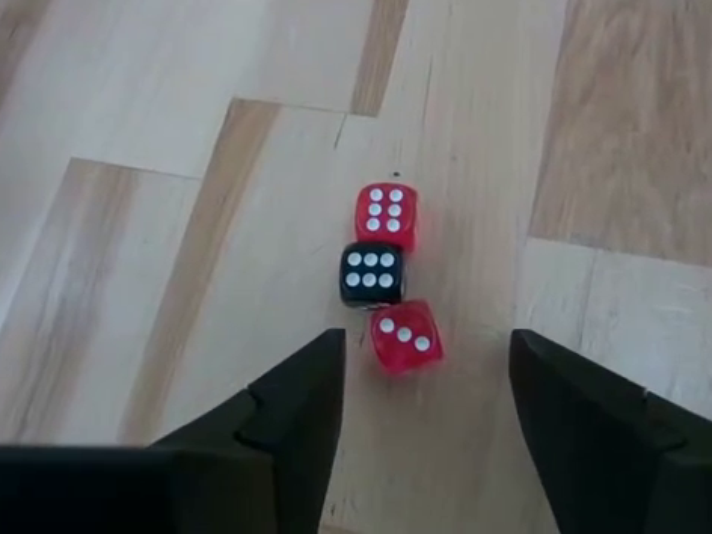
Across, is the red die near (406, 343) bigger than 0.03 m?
no
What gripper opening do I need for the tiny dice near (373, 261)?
approximately 0.014 m
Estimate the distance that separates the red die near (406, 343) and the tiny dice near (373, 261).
approximately 0.019 m
